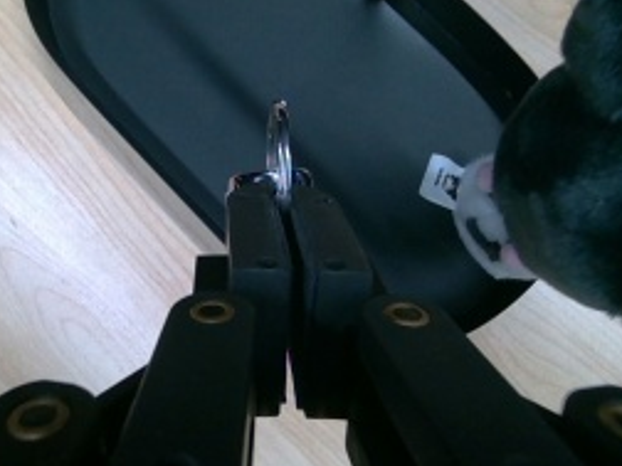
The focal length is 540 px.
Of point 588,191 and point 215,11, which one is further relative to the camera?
point 215,11

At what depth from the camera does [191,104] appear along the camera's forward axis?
10.61 inches

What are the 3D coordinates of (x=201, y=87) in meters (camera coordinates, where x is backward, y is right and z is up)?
(-0.270, -0.057, 0.075)

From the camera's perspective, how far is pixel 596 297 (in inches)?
6.29

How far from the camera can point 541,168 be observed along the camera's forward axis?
0.154 meters

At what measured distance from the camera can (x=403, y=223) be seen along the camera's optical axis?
0.905 ft

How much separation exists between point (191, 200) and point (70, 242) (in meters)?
0.068

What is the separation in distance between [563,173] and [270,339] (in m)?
0.103

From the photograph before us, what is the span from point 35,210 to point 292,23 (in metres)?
0.166

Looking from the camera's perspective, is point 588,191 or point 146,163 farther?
point 146,163

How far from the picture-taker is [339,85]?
0.274 meters

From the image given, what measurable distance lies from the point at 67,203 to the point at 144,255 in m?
0.049

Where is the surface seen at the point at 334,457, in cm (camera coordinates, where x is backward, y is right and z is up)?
(-27.5, 1.0, -11.1)

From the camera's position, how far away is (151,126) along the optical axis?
0.268 meters

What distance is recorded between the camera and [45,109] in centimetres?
26.6

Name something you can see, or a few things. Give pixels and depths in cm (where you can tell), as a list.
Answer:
- oval matte-black metal tray (156, 25): 26.8 cm
- thin silver metal key ring (277, 146)
- fuzzy dark plush toy (620, 198): 14.3 cm

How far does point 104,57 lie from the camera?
0.876 feet
